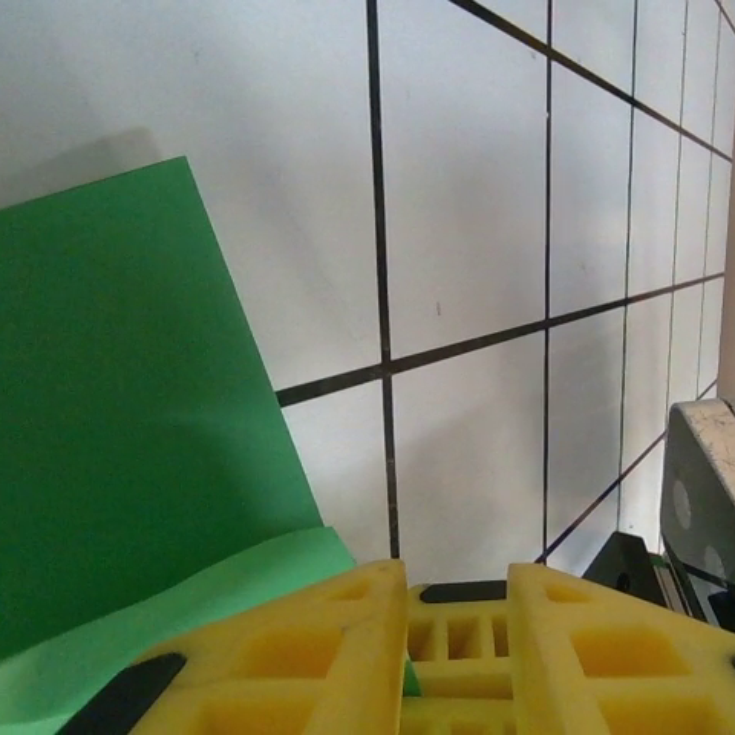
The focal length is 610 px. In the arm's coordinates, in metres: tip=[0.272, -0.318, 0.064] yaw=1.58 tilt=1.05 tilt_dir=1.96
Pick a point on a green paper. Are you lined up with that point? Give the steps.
Green paper: at (127, 452)
Where the gripper would land, going straight down: (234, 523)
Offset right in the image ~ -0.020 m
Offset up in the image ~ 0.019 m
Image right, in the arm's axes = (cos(yaw), sin(yaw)) = (cos(1.58), sin(1.58)) = (-0.009, 1.000)
Image up, in the arm's axes = (-sin(yaw), cos(yaw)) = (-1.000, -0.009)
Move = offset right * image right + offset up * image up = -0.020 * (-0.009, 1.000) + 0.019 * (-1.000, -0.009) = (-0.019, -0.020) m
Target = tip + move = (0.272, -0.318) + (-0.019, -0.020) = (0.253, -0.338) m
Length of the move = sqrt((-0.019)**2 + (-0.020)**2) = 0.028 m
Lined up (within 0.02 m)? 0.028 >= 0.02, so no
